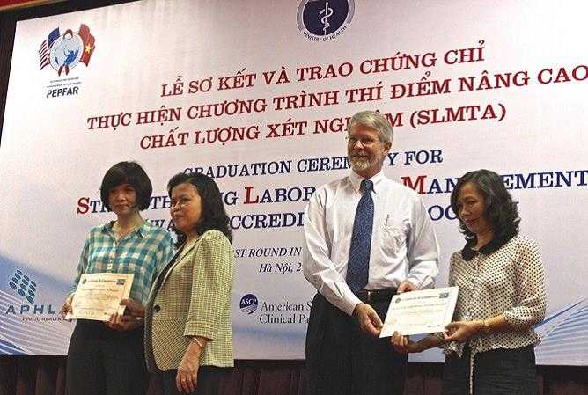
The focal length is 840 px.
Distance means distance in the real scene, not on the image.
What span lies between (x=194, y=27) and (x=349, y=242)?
221 centimetres

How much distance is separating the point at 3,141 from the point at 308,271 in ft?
9.14

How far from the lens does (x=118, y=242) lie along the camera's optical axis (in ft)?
10.9

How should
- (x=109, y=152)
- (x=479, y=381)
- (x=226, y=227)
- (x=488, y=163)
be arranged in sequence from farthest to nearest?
1. (x=109, y=152)
2. (x=488, y=163)
3. (x=226, y=227)
4. (x=479, y=381)

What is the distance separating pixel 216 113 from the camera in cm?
453

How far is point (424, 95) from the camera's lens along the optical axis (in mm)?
4027

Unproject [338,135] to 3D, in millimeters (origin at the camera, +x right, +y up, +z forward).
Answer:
(222, 312, 4164)

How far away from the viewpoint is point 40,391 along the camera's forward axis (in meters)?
4.59

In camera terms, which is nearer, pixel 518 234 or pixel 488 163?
pixel 518 234

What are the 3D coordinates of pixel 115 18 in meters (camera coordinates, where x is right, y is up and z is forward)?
(-1.06, 1.07, 4.98)

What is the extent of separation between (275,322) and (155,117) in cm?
141

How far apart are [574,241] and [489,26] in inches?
43.9

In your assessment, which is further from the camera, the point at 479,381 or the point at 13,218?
the point at 13,218

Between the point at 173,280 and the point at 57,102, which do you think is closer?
the point at 173,280

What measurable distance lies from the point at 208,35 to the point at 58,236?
1.40 metres

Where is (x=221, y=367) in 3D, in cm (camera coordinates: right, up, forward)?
(-25, -57, 282)

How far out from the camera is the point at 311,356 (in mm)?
2875

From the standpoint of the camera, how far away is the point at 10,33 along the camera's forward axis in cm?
532

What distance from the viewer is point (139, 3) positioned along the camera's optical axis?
4953 millimetres

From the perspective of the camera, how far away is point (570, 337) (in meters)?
3.46

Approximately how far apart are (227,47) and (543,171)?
189 cm

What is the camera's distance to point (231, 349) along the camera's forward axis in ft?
9.53

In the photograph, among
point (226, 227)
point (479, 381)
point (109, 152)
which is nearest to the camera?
point (479, 381)
